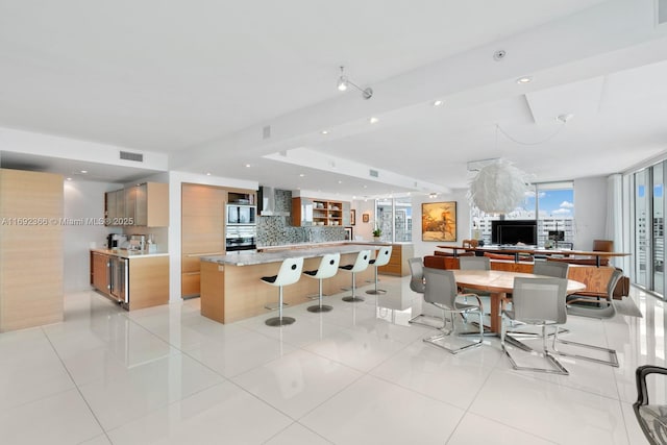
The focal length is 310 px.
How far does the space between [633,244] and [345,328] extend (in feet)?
24.1

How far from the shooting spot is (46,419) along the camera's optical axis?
2.21 metres

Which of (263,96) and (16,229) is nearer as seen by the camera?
(263,96)

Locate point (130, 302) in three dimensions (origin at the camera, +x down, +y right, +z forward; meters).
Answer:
(1.31, -3.32, 5.11)

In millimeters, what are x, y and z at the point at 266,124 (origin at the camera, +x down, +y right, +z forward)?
(-1192, -818, 3797)

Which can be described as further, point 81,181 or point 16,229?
point 81,181

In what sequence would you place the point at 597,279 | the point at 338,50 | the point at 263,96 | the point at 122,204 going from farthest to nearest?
the point at 122,204, the point at 597,279, the point at 263,96, the point at 338,50

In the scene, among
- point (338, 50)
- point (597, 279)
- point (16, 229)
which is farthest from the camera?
point (597, 279)

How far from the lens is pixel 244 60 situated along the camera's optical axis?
2.42m

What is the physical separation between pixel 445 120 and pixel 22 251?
5.83 meters

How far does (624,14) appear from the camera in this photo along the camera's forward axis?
69.1 inches

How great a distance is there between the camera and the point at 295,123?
3.46 m

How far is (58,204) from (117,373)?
3042mm

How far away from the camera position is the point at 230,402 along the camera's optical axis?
7.91 ft

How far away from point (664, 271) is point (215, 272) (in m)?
7.61

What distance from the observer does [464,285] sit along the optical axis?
3.71m

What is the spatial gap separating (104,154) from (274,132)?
2991 millimetres

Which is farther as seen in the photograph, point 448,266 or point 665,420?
point 448,266

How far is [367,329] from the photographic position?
409 centimetres

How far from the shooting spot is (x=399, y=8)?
184 centimetres

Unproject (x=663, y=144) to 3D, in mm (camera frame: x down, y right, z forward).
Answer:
(-1242, 5241, 4957)

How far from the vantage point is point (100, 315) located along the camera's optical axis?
16.0 ft

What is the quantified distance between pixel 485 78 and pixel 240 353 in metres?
3.38
